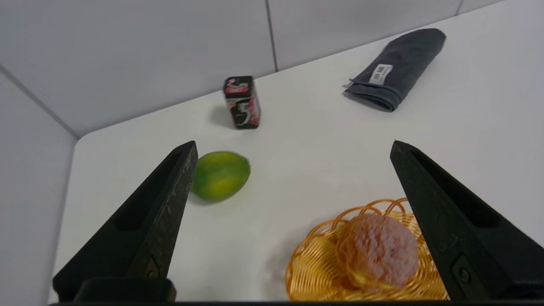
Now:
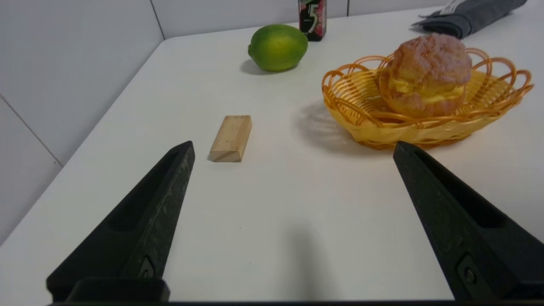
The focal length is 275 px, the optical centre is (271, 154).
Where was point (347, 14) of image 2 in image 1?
[275, 69]
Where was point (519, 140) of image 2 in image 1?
hidden
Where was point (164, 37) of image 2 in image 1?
[76, 136]
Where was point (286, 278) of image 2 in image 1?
out of view
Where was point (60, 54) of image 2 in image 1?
out of view
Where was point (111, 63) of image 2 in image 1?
[31, 232]
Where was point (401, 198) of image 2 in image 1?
out of view
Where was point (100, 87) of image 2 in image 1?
[29, 274]
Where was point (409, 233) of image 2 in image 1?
out of view
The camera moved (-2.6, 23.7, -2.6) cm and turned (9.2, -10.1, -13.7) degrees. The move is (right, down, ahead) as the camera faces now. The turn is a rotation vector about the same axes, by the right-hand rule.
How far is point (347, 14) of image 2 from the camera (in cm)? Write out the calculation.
Same point in image 1: (275, 69)
Lens distortion: small
Without the rotation = (275, 69) rotated by (-9.2, 10.1, 13.7) degrees = (338, 123)
Parallax in y = 123 - 14 = 109 px
Pixels from centre = 123 - 154 = -31 px
Depth = (focal length * move down - pixels from centre * move ahead) / parallax = (275 * 23.7 - (-31) * (-2.6)) / 109 = (6517.5 - 80.6) / 109 = 6436.9 / 109 = 59.1 cm
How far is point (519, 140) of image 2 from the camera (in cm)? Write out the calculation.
Same point in image 1: hidden, so can't triangulate
Depth by eye: about 25.6 cm
